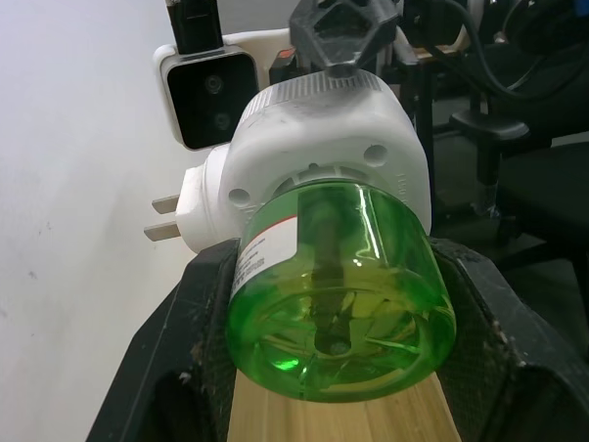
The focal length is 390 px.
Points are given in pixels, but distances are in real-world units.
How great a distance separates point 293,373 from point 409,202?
54mm

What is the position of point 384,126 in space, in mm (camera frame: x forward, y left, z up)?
(92, -21, 22)

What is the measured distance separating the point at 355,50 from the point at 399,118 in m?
0.020

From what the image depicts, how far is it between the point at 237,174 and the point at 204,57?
8.3 cm

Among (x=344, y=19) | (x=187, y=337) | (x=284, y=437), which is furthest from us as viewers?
(x=284, y=437)

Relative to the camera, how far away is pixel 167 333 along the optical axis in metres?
0.063

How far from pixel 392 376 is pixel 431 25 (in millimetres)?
240

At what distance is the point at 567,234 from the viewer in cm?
84.4

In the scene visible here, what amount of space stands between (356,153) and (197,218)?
0.072 meters

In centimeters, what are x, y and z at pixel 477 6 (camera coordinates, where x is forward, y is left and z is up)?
(24.4, -11.8, 13.8)

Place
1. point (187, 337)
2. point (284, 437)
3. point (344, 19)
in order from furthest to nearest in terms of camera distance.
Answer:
1. point (284, 437)
2. point (344, 19)
3. point (187, 337)

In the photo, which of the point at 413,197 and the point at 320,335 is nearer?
the point at 320,335

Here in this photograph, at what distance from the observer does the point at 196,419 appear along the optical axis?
0.203 feet

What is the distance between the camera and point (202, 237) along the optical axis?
14.1 cm

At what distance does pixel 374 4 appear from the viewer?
0.091m

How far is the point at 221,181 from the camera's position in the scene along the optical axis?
103 mm

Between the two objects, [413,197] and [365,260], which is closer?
[365,260]

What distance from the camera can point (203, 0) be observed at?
149 millimetres

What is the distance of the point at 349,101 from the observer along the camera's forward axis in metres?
0.096

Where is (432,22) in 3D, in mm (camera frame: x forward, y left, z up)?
(243, -88, 127)

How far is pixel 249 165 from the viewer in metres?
0.097

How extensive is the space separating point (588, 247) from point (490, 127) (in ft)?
1.097

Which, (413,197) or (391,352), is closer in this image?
(391,352)
